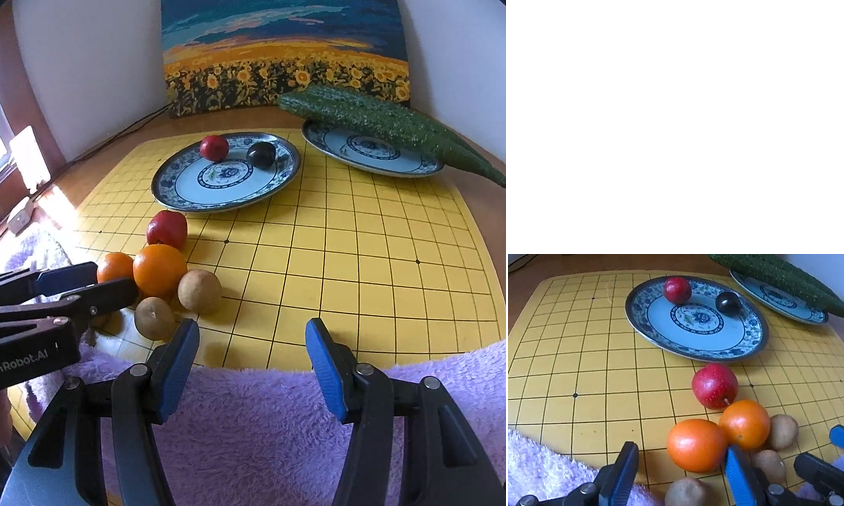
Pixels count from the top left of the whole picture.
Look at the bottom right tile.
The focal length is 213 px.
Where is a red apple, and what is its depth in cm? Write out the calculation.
Location: (714, 385)
Edges: (697, 399), (733, 374)
Span in pixels = sqrt((733 - 697)**2 + (399 - 374)**2) = 44 px
True span ~ 3.0 cm
Distance = focal length * true span / span in pixels = 213 * 3.0 / 44 = 14.5 cm
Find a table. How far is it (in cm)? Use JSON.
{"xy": [515, 281], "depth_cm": 24.0}
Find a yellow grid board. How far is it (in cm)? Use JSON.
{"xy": [567, 378], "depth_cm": 14.9}
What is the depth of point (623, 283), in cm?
24.1
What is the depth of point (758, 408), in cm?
12.6
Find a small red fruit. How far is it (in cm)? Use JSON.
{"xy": [677, 289], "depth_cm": 19.8}
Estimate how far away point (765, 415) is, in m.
0.12
